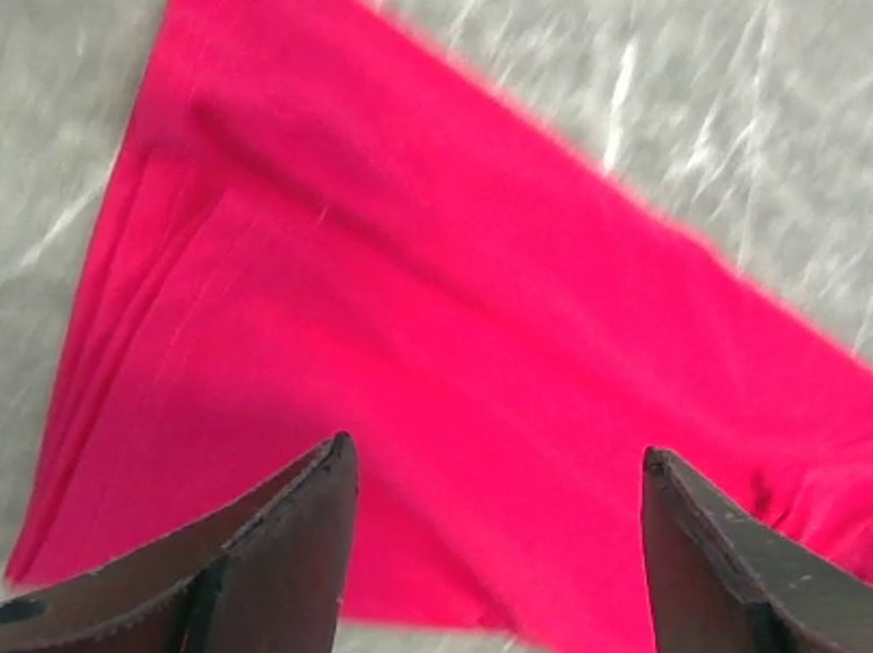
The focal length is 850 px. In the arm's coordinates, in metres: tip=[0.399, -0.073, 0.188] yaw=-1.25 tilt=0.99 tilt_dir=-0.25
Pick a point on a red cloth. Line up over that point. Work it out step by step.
Red cloth: at (341, 244)
Spot straight below the gripper: (191, 373)
Error right in the picture ≈ 0.055 m
Error up in the picture ≈ 0.044 m
Picture right, in the arm's axes = (cos(yaw), sin(yaw)) = (cos(-1.25), sin(-1.25)) = (0.315, -0.949)
Picture up, in the arm's axes = (-sin(yaw), cos(yaw)) = (0.949, 0.315)
Move = error right * picture right + error up * picture up = 0.055 * (0.315, -0.949) + 0.044 * (0.949, 0.315) = (0.059, -0.038) m
Goal = tip + move = (0.399, -0.073) + (0.059, -0.038) = (0.458, -0.111) m
Distance to move = sqrt(0.059^2 + (-0.038)^2) = 0.070 m
Lined up before moving (within 0.02 m)? 0.070 >= 0.02, so no
